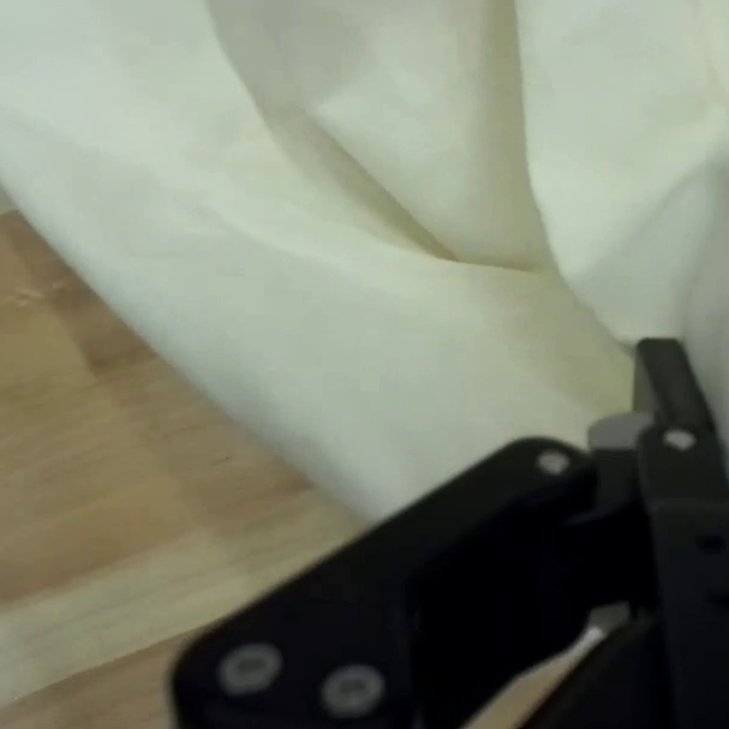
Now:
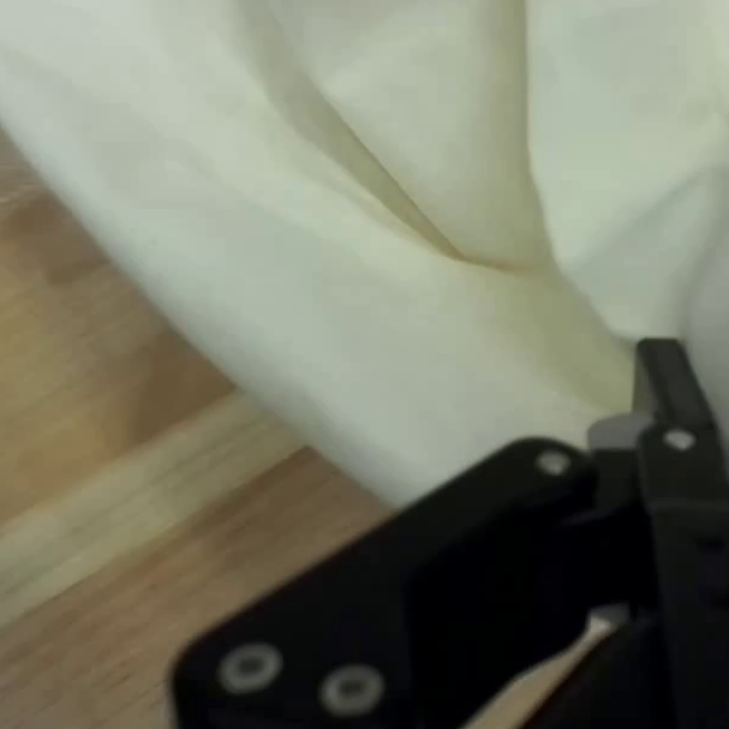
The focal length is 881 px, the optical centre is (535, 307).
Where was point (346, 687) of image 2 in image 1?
on the gripper
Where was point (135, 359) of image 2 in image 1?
out of view
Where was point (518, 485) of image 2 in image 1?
on the gripper
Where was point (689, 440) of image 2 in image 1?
on the gripper
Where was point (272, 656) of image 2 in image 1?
on the gripper
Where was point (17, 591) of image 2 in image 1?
out of view
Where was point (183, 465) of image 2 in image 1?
out of view
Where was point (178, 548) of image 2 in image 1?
out of view
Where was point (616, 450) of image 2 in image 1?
on the gripper
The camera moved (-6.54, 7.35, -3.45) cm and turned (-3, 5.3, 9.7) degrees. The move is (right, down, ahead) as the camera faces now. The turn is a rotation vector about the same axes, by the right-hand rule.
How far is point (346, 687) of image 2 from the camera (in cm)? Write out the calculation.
In image 1: it moves with the camera, so can't triangulate
Depth by eye: about 8.4 cm
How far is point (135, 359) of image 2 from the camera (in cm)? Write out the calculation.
In image 1: out of view, so can't triangulate
Depth by eye: about 27.2 cm
